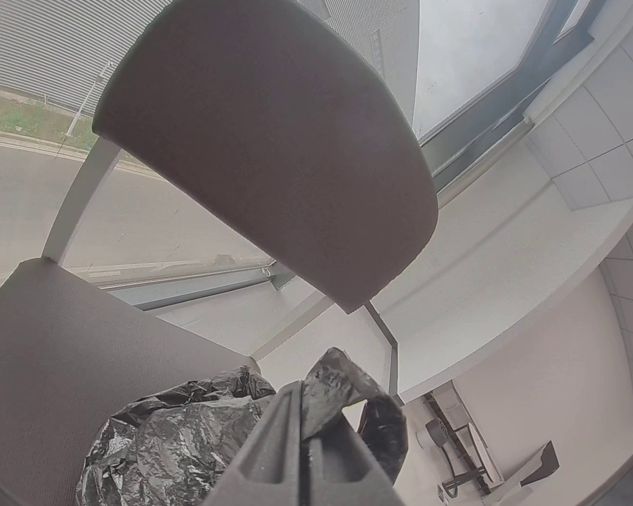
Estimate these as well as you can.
<question>the camera and the spot at (457, 368) more than 2.6 feet apart?</question>
<answer>yes</answer>
<question>the camera and the spot at (142, 67) more than 0.3 feet apart?</question>
<answer>yes</answer>
<question>the camera and the spot at (255, 222) more than 0.4 feet apart?</question>
<answer>yes</answer>
